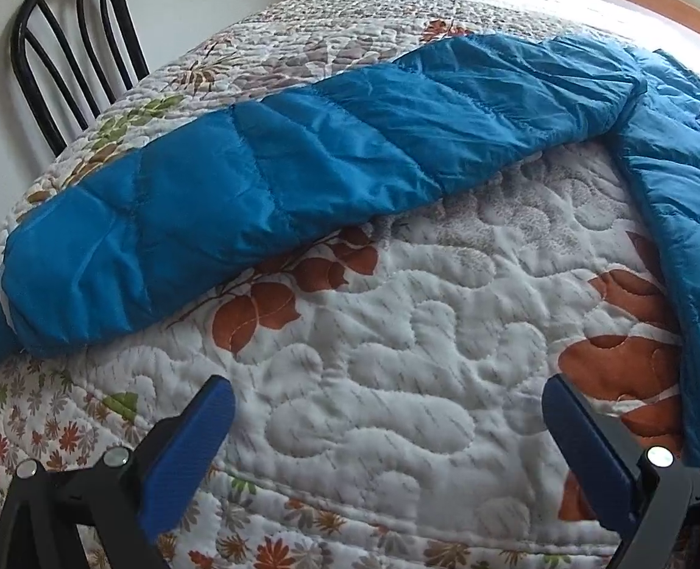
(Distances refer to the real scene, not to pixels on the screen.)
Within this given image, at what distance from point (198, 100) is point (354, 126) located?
175mm

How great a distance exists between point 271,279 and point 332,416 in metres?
0.063

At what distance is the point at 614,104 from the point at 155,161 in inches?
10.77

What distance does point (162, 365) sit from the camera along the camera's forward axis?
13.2cm

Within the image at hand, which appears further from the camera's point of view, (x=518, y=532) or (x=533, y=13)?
(x=533, y=13)

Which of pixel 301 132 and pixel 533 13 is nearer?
pixel 301 132

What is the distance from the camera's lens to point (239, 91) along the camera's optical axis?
27.1cm

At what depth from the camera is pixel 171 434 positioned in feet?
0.268

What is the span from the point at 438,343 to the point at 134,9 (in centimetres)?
112.5

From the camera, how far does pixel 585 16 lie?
0.471m

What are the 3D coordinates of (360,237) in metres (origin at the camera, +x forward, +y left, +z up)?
(0.157, -0.005, 0.020)

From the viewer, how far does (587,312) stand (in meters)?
0.125

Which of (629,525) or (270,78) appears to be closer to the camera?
(629,525)

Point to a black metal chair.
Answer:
(77, 53)

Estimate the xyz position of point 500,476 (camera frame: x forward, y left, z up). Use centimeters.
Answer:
(9.6, -4.4, -5.9)

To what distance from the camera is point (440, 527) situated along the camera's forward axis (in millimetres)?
90

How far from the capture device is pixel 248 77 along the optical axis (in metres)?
0.287

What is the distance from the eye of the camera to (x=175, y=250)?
5.60 inches
